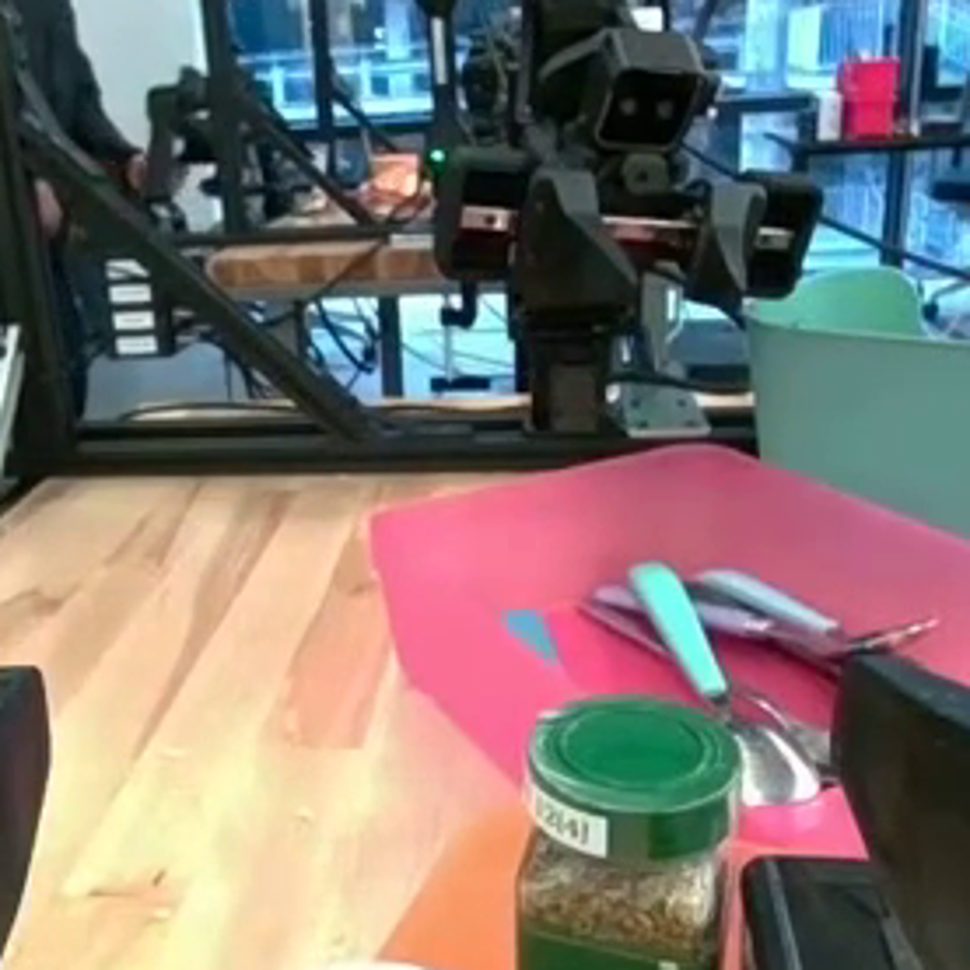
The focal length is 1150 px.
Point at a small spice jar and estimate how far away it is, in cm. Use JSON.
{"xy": [635, 761], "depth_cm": 23.1}
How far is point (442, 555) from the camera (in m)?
0.504
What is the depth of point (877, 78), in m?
3.385
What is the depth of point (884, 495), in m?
0.509
